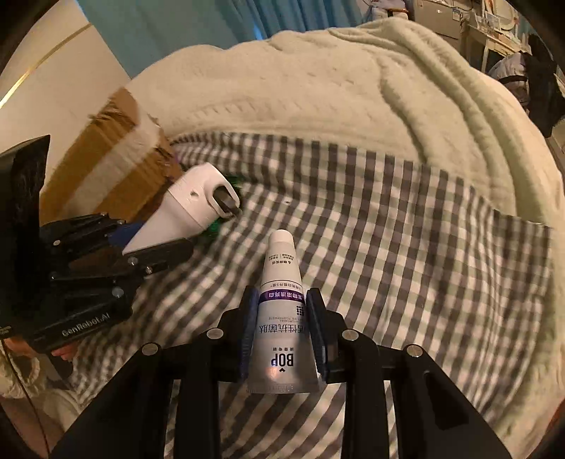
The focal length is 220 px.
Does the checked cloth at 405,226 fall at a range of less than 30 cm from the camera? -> Yes
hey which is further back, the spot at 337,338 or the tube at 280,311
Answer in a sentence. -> That's the tube at 280,311.
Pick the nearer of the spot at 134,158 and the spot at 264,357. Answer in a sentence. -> The spot at 264,357 is nearer the lens.
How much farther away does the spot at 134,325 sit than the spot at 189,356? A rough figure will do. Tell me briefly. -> 11 cm behind.
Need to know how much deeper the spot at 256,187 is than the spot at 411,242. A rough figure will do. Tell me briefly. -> By about 7 cm.
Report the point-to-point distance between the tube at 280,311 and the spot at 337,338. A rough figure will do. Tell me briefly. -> Looks like 4 cm.
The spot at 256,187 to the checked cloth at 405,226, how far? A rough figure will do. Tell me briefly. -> Looks like 16 cm.
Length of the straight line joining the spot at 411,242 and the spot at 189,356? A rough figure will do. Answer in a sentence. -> The distance is about 19 cm.
